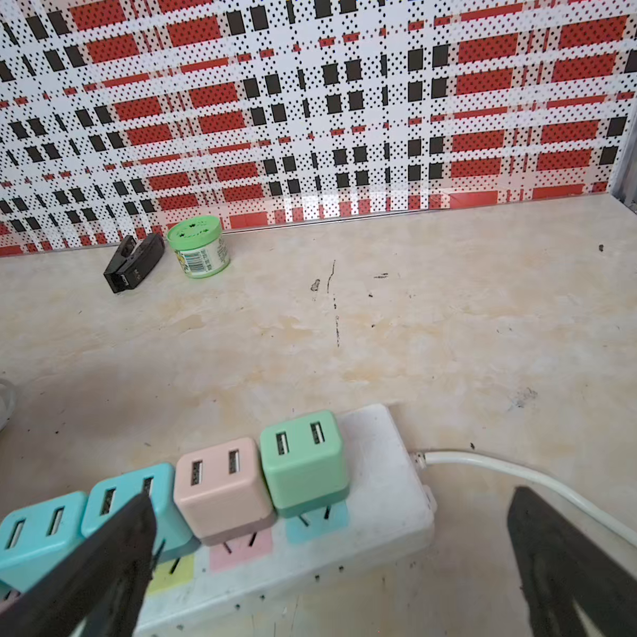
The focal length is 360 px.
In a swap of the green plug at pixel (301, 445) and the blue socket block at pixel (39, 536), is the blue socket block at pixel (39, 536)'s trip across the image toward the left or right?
Right.
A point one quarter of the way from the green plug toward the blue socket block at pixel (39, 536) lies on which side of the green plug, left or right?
Left.
